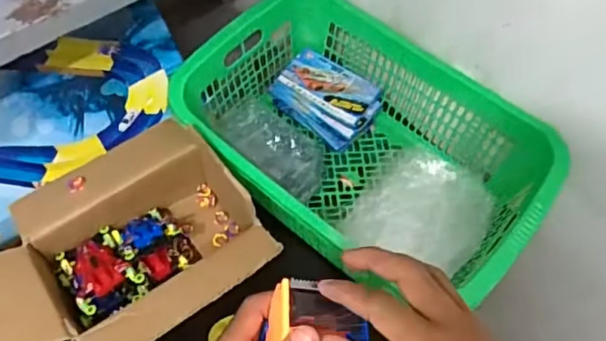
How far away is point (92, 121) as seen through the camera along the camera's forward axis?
0.95 metres

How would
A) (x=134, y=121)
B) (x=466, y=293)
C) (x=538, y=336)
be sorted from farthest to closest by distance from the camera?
(x=538, y=336)
(x=134, y=121)
(x=466, y=293)

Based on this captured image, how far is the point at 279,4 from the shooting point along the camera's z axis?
0.92 meters

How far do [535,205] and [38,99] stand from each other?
2.561 ft

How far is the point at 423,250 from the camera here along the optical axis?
0.86 m

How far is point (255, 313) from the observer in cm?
37.9

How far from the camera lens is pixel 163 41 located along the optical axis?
974mm

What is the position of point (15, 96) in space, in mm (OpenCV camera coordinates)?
(-455, -116, 866)

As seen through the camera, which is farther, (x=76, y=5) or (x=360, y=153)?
(x=360, y=153)

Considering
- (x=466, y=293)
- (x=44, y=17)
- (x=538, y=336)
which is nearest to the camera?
(x=44, y=17)

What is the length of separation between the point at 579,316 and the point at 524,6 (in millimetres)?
626

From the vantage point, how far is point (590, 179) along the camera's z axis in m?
0.93

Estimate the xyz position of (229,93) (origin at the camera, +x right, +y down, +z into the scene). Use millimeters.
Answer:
(-128, -134, 954)

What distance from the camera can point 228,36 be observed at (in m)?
0.90

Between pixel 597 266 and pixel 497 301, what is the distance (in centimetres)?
28.1

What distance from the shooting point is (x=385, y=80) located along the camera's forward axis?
104.8cm

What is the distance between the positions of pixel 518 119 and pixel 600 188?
0.724 ft

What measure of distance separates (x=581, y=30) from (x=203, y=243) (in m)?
0.68

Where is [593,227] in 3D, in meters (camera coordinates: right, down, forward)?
(0.513, 0.100, 0.965)

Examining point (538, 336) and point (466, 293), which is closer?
point (466, 293)

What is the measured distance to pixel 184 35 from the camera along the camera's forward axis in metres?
1.44

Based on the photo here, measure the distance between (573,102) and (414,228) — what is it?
0.34 m

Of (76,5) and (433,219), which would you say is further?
(433,219)
